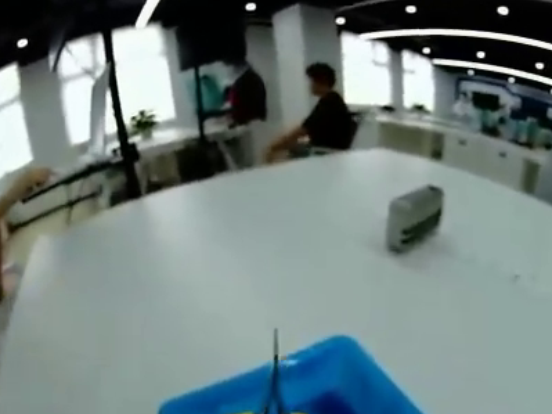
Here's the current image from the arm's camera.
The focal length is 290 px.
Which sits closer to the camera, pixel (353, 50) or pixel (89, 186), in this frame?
Pixel (89, 186).
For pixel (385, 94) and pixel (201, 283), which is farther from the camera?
Pixel (385, 94).
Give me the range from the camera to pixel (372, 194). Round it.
~0.58 meters.
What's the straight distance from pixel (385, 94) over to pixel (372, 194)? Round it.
~5.33 meters.
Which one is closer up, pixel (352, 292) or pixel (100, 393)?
Pixel (100, 393).
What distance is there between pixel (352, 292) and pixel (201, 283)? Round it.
~0.17 meters.
